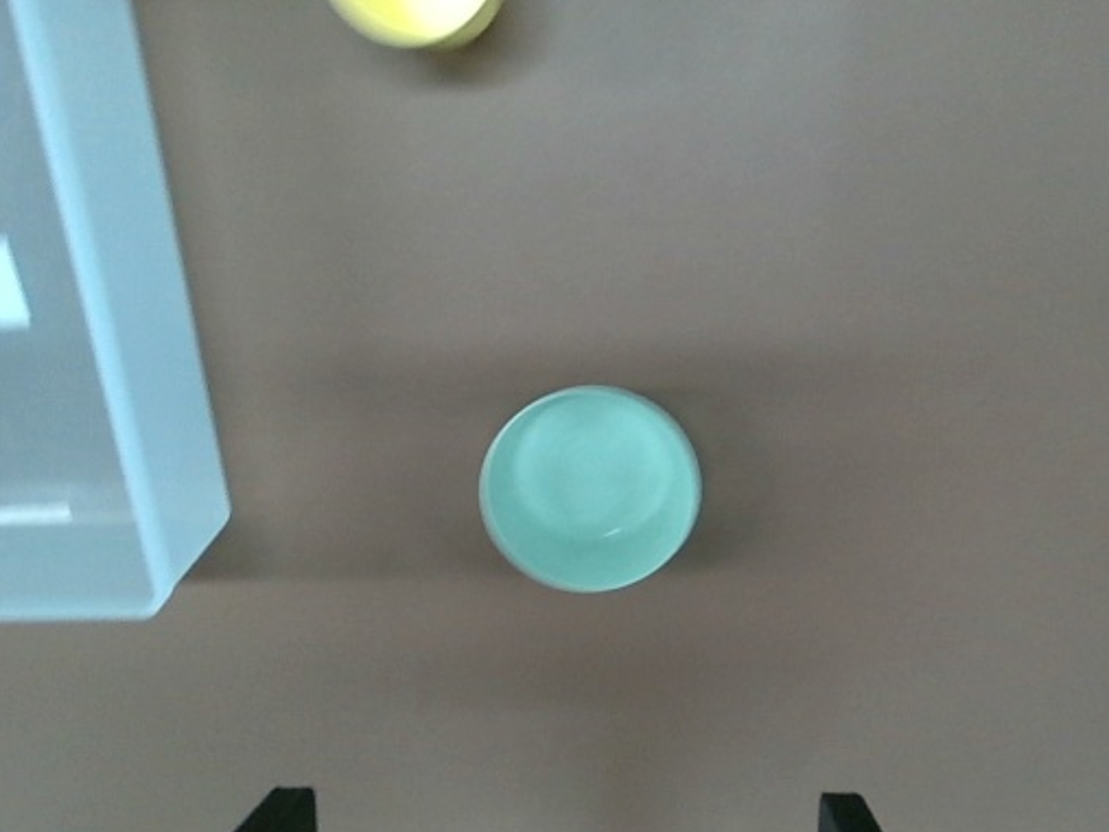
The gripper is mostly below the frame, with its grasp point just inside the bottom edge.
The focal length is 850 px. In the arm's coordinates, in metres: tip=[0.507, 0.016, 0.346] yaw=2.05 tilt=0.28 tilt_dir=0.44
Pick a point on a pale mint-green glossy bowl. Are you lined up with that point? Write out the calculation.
Pale mint-green glossy bowl: at (591, 476)
Going straight down, the gripper lands at: (613, 370)
Offset right in the picture ≈ -0.014 m
Offset up in the picture ≈ -0.065 m
Picture right, in the arm's axes = (cos(yaw), sin(yaw)) = (cos(2.05), sin(2.05)) = (-0.461, 0.887)
Picture up, in the arm's axes = (-sin(yaw), cos(yaw)) = (-0.887, -0.461)
Move = offset right * picture right + offset up * picture up = -0.014 * (-0.461, 0.887) + (-0.065) * (-0.887, -0.461) = (0.064, 0.018) m
New position = tip + move = (0.507, 0.016) + (0.064, 0.018) = (0.571, 0.034) m
Distance to move = sqrt(0.064^2 + 0.018^2) = 0.066 m
Lined up (within 0.02 m)? 0.066 >= 0.02, so no
